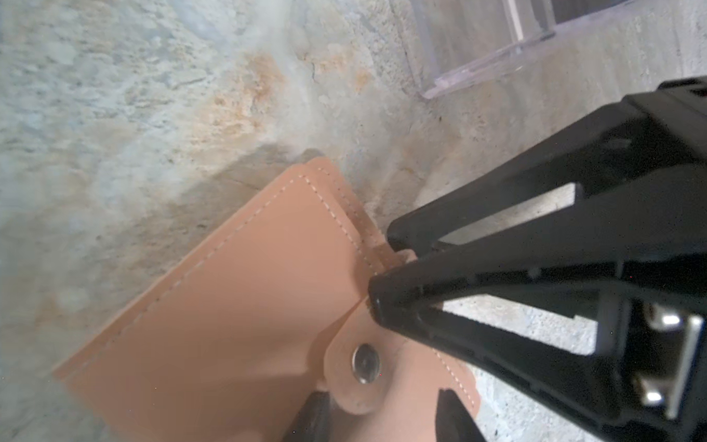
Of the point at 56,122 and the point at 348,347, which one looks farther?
the point at 348,347

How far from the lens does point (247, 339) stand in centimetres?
9.9

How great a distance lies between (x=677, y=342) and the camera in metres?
0.06

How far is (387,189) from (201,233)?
0.06 meters

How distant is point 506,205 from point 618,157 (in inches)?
1.22

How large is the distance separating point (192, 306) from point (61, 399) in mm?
32

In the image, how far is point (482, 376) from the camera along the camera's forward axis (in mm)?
143

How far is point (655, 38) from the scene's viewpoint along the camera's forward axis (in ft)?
0.66

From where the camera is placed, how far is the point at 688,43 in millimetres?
222

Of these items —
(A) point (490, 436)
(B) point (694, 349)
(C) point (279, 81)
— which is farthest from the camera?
(A) point (490, 436)

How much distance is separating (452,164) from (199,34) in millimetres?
93

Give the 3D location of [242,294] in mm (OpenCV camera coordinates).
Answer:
(-29, 18, 98)

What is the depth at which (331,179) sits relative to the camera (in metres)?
0.11

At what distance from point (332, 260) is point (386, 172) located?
0.114 ft

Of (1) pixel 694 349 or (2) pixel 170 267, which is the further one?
(2) pixel 170 267

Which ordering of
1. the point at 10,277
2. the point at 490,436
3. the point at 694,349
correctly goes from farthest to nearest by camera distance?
the point at 490,436 → the point at 10,277 → the point at 694,349

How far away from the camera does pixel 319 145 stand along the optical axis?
112mm

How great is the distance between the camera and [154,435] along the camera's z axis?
9.4 cm

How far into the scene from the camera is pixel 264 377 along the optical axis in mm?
101

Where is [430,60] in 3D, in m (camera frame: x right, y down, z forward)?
(0.029, -0.057, 0.127)

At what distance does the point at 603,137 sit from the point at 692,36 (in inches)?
9.89

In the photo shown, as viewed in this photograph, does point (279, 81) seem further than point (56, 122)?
Yes

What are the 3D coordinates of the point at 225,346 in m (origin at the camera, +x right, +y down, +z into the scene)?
(-0.033, 0.031, 0.097)
